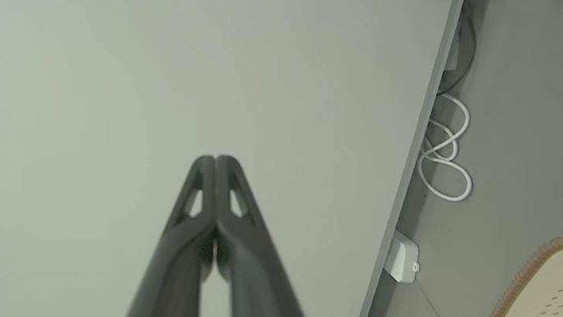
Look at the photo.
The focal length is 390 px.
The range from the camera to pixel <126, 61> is 0.600 metres.
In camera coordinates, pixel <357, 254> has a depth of 0.890 metres.
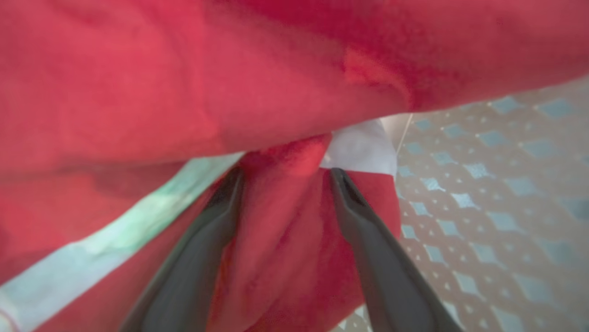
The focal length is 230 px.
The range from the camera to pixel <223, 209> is 0.078 metres.
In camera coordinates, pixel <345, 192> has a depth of 0.088 metres.
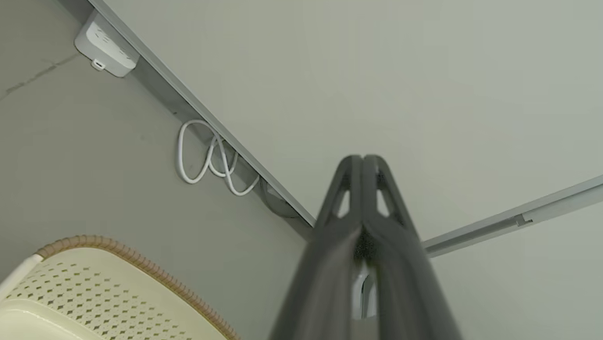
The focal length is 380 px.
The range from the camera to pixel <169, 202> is 0.716 metres.
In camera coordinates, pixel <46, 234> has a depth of 0.545 metres.
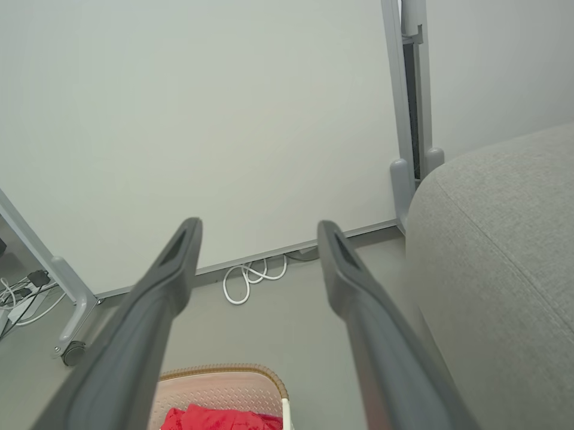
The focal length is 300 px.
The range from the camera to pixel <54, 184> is 0.660 metres.
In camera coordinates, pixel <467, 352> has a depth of 0.318 metres.
